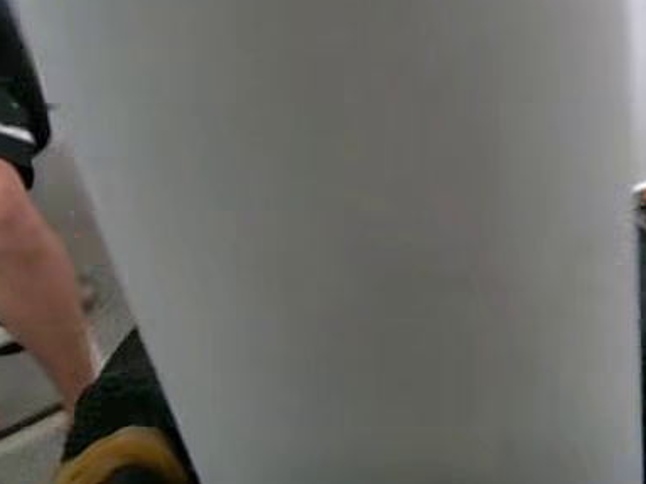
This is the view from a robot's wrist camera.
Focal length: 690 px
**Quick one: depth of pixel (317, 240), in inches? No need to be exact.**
Approximately 2 inches.

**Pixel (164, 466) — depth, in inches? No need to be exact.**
Looks like 3 inches.

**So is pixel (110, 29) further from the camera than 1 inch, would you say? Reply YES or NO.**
YES

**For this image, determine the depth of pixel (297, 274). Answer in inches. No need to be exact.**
It's roughly 2 inches from the lens.

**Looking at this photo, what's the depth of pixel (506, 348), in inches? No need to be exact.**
Depth: 2 inches.

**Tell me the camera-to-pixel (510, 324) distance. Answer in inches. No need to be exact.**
Approximately 2 inches.

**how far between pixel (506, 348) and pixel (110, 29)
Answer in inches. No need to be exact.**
About 2 inches, straight-line.

